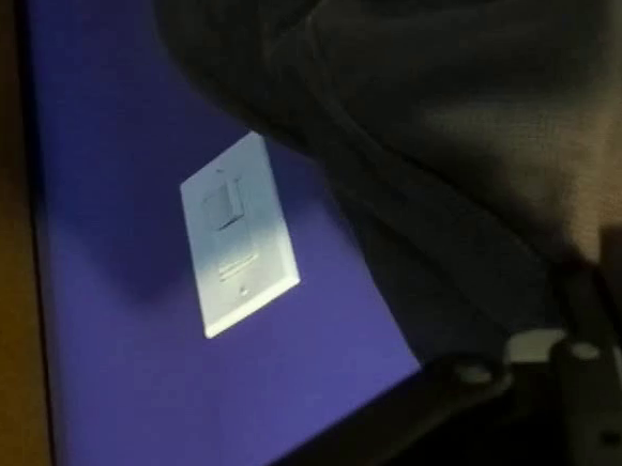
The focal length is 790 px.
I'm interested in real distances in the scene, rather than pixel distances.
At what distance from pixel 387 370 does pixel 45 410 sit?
0.28m

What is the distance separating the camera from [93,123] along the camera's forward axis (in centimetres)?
69.7

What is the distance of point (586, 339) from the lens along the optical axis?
0.13 m

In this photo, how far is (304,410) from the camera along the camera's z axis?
1.540ft

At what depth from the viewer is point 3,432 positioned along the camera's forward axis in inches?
22.21

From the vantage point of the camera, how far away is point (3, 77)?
0.76 m

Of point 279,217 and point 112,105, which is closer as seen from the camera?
point 279,217

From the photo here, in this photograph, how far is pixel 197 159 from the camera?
0.60 meters

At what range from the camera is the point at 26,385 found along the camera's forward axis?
59.7 cm

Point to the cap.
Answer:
(496, 79)

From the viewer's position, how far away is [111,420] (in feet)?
1.89

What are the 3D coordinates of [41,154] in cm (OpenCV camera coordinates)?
(-22.8, -6.8, 73.0)

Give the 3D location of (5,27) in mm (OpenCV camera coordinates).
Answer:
(-278, -192, 792)

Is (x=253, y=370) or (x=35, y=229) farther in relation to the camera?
(x=35, y=229)

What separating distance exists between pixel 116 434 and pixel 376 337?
22.0 centimetres

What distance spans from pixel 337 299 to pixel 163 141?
0.754ft

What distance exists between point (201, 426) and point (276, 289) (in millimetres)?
100
